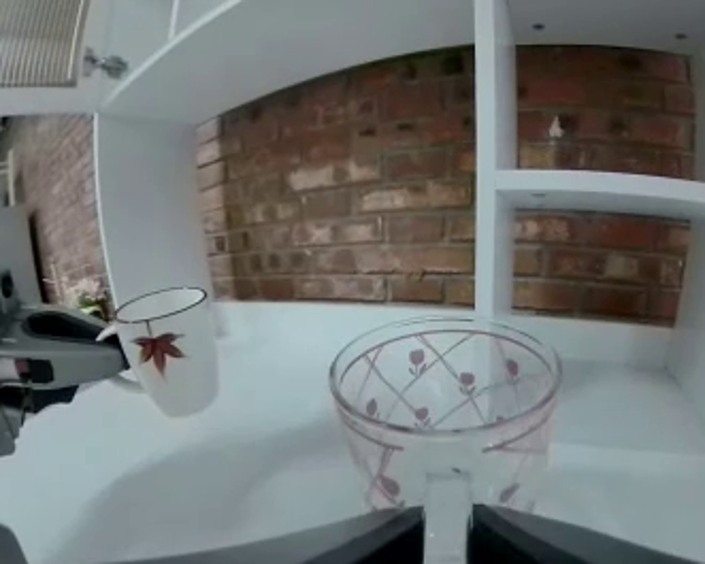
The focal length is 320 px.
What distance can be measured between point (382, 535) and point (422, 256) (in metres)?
0.56

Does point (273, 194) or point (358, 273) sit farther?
point (273, 194)

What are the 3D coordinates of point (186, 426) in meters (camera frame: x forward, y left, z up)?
(0.403, 0.230, -0.179)

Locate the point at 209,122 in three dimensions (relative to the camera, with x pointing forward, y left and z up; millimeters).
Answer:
(845, 383, 417)

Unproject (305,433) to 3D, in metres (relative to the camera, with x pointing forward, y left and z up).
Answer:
(0.353, 0.060, -0.169)

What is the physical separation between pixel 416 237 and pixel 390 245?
55 mm

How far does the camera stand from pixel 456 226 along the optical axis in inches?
21.96

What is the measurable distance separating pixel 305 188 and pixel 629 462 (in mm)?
724

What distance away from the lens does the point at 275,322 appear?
0.71 metres

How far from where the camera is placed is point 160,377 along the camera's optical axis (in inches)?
10.73

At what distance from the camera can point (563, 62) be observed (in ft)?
1.38

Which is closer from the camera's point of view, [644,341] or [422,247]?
[644,341]

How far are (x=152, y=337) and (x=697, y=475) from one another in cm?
50.1

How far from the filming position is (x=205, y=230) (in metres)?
0.91

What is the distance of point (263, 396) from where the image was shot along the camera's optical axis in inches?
17.99

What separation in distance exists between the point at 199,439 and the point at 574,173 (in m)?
0.47

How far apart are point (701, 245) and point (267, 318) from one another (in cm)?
78.3

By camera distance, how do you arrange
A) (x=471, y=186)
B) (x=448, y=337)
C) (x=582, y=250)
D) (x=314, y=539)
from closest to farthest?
(x=314, y=539)
(x=448, y=337)
(x=582, y=250)
(x=471, y=186)

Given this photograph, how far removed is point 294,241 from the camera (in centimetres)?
75.3

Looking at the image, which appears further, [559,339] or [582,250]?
[582,250]

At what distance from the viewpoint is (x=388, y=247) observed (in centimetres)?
63.6

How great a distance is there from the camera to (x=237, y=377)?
53.9cm

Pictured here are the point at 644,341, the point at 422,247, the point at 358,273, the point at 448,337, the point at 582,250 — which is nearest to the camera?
the point at 448,337
